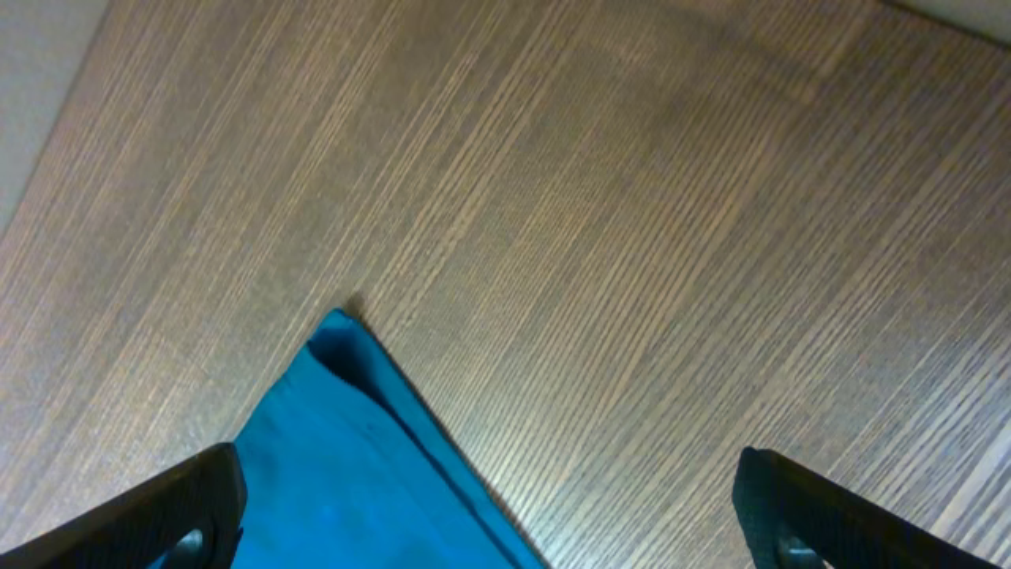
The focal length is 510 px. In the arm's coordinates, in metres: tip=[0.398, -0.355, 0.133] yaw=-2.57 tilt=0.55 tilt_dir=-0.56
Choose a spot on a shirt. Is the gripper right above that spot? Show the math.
Shirt: at (364, 459)
Going straight down, the gripper lands at: (580, 381)
Gap right in the picture ≈ -0.108 m
Gap up in the picture ≈ -0.044 m
Picture right, in the arm's axes = (cos(yaw), sin(yaw)) = (cos(-2.57), sin(-2.57)) = (-0.841, -0.541)
Picture up, in the arm's axes = (-sin(yaw), cos(yaw)) = (0.541, -0.841)
Move = gap right × picture right + gap up × picture up = -0.108 × (-0.841, -0.541) + (-0.044) × (0.541, -0.841) = (0.067, 0.095) m
Goal = tip + move = (0.398, -0.355) + (0.067, 0.095) = (0.465, -0.260) m
Distance to move = √(0.067² + 0.095²) = 0.116 m
Lined up (within 0.02 m)? 0.116 ≥ 0.02, so no
